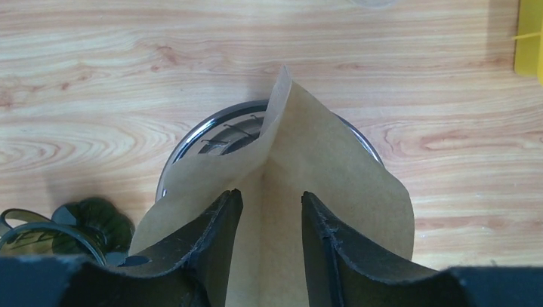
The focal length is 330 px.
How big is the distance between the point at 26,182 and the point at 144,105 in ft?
0.54

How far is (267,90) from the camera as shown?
337mm

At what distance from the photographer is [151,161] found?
0.35 meters

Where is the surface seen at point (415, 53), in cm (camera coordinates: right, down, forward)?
(14.5, -10.1, 32.8)

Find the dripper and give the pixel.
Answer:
(205, 136)

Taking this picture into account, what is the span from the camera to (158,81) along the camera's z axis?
33.5 centimetres

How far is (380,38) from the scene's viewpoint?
326 millimetres

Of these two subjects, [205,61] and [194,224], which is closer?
[194,224]

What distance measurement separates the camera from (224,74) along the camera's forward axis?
33.3cm

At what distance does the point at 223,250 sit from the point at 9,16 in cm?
36.7

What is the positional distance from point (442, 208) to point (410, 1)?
222 mm

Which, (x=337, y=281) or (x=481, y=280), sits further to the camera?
(x=337, y=281)

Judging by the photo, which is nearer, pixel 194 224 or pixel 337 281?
pixel 337 281

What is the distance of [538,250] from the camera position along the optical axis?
0.38 meters

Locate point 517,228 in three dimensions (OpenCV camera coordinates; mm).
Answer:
(282, 86, 370)

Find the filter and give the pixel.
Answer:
(337, 163)

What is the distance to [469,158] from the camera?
0.35 meters

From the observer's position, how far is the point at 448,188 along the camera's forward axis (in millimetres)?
360

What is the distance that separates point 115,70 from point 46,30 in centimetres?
7.7
